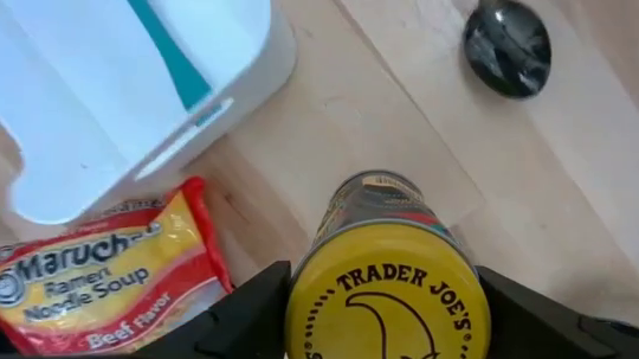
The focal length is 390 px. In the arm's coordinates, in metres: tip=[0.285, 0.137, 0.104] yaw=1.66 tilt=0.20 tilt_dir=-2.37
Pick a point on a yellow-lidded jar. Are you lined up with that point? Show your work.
Yellow-lidded jar: at (383, 322)
Spot straight below the gripper: (382, 279)
Offset right in the image ≈ 0.001 m
Offset up in the image ≈ 0.001 m
Image right, in the arm's axes = (cos(yaw), sin(yaw)) = (cos(1.66), sin(1.66)) = (-0.089, 0.996)
Image up, in the arm's axes = (-sin(yaw), cos(yaw)) = (-0.996, -0.089)
Move = offset right * image right + offset up * image up = 0.001 * (-0.089, 0.996) + 0.001 * (-0.996, -0.089) = (-0.001, 0.001) m
Goal = tip + move = (0.285, 0.137) + (-0.001, 0.001) = (0.284, 0.138) m
Distance to move = sqrt((-0.001)^2 + 0.001^2) = 0.001 m
Lined up (within 0.02 m)? 0.001 < 0.02, so yes
